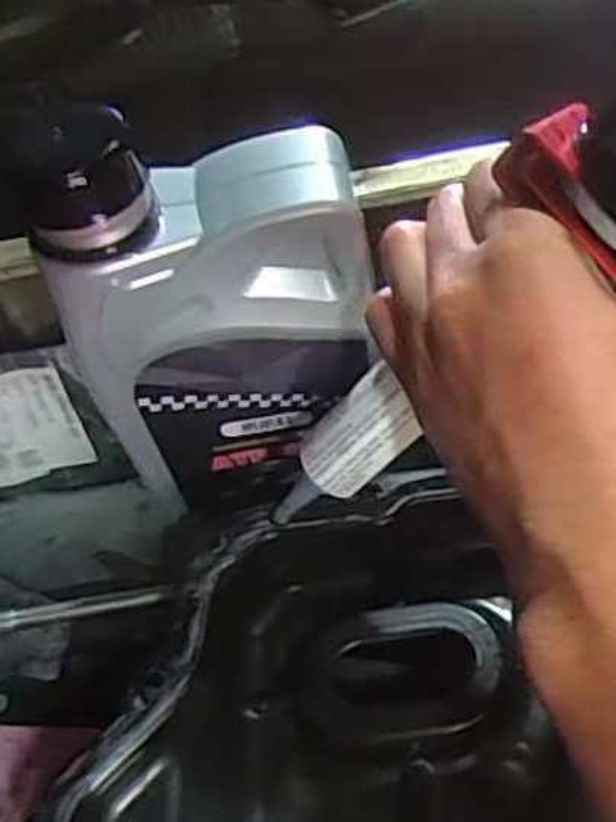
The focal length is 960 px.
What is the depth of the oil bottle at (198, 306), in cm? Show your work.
Endpoints: (198, 159), (198, 507)
Physical size: about 14.0 cm
Size in the image = 507 - 159 = 348 px
Distance = focal length * physical size / size in the image = 960 * 14.0 / 348 = 38.6 cm
